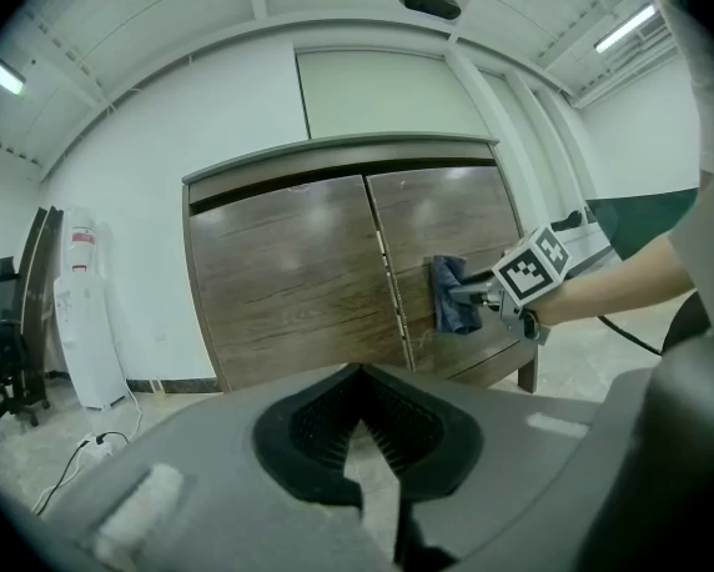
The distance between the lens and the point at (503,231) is 14.7 inches.
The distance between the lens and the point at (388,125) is 41.3 inches.
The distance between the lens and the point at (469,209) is 14.2 inches.
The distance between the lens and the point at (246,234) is 12.1 inches.
